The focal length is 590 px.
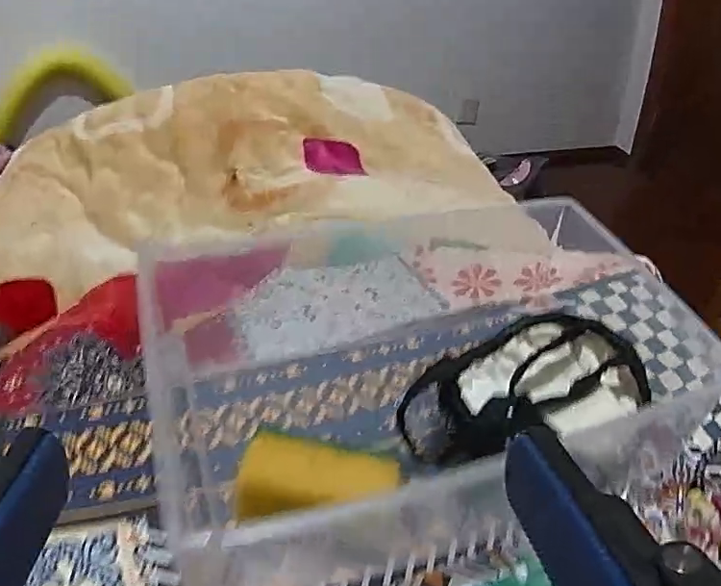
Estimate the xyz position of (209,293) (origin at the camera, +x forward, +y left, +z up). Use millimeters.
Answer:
(301, 78, -1)

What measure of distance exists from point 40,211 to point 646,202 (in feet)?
7.262

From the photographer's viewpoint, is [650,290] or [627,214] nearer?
[650,290]

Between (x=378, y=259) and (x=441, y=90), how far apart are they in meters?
1.693

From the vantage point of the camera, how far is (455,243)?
0.339 metres

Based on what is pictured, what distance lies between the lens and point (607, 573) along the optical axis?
70mm

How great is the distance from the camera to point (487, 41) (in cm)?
183.4

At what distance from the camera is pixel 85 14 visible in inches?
49.44

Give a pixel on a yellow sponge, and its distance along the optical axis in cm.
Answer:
[316, 485], 22.1 cm

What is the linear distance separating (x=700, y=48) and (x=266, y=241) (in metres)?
2.264

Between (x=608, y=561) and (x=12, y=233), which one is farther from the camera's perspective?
(x=12, y=233)

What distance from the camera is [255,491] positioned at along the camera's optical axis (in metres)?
0.223

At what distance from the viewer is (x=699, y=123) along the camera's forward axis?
196.5 cm

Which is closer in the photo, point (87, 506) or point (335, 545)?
point (335, 545)

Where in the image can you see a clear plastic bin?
(384, 325)

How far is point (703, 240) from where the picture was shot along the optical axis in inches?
79.29

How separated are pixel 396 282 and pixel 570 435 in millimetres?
158

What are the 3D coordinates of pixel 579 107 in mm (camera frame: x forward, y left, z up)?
(2191, -898, 732)

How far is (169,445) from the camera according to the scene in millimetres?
185
